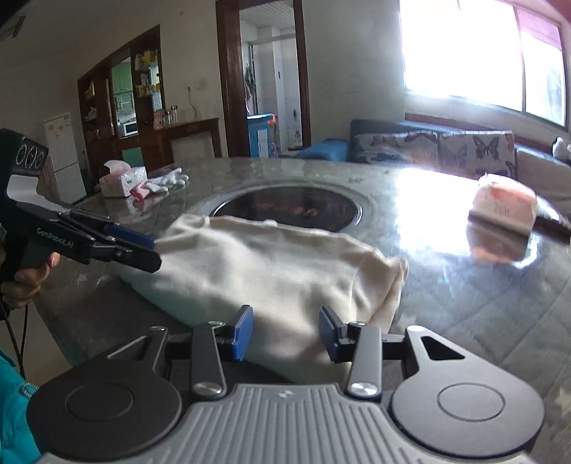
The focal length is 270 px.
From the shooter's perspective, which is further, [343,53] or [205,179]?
[343,53]

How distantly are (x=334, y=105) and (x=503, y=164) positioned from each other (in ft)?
4.583

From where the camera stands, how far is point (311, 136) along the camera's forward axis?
210.4cm

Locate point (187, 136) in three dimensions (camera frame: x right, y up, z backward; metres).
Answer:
(-0.974, 1.079, -2.326)

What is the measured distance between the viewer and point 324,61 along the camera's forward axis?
5.677 feet

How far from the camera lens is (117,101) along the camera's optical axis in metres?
3.198

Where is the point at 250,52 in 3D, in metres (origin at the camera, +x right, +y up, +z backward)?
(-0.560, 3.005, -3.280)

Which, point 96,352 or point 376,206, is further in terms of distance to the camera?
point 376,206

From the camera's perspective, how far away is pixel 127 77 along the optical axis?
9.857 feet

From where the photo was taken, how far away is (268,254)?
0.866 ft

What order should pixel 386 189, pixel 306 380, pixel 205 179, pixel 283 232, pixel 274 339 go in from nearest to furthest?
pixel 306 380
pixel 274 339
pixel 283 232
pixel 386 189
pixel 205 179

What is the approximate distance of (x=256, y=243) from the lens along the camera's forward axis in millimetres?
282

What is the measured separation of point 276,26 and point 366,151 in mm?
3283

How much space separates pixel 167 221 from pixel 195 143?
2352mm

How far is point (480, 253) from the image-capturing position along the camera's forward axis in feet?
0.875

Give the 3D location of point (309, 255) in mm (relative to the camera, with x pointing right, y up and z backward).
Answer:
(22, -9, -256)

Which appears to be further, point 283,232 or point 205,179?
point 205,179

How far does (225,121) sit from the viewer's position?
92.50 inches

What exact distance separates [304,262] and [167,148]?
2219 millimetres

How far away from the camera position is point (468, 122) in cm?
170.8

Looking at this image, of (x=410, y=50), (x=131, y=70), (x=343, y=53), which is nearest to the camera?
(x=343, y=53)

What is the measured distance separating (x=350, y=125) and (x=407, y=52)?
126.7 cm

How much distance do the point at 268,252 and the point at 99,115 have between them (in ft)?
15.115
